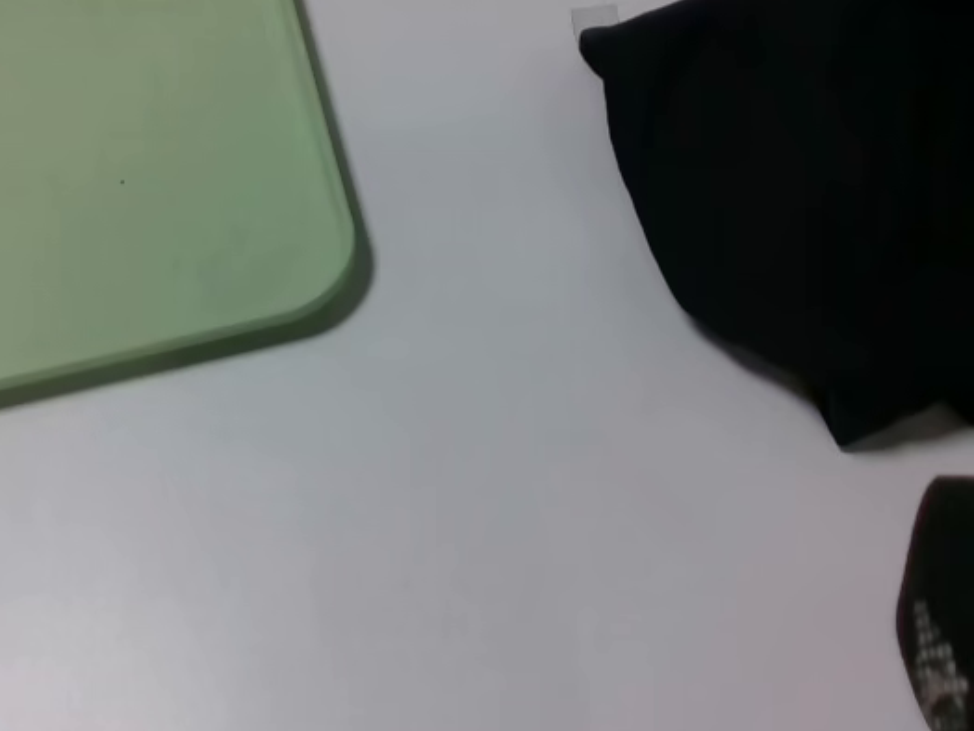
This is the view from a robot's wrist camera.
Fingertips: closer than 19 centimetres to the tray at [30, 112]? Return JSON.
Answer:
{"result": false}
